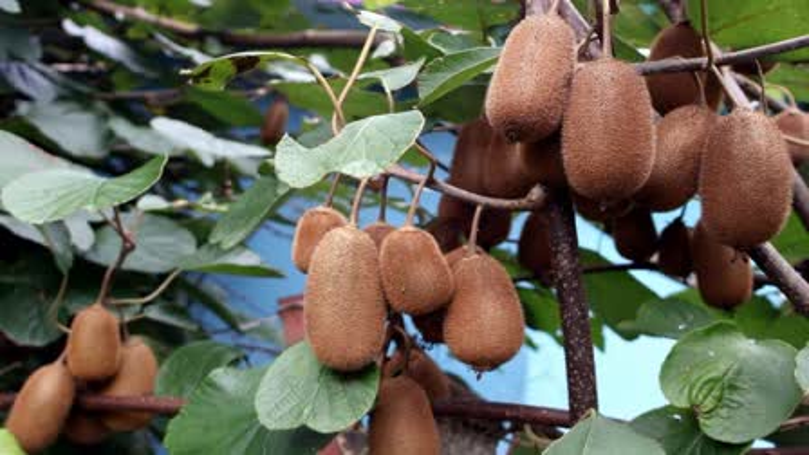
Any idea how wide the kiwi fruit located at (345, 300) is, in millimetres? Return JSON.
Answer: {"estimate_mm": 38}
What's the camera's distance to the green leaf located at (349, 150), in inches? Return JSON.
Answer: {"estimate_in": 29.2}
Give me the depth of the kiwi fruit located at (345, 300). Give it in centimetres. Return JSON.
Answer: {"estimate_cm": 77.0}
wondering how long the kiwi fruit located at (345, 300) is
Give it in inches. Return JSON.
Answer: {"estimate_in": 2.8}
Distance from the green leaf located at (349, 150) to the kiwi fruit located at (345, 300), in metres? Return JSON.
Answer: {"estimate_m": 0.077}
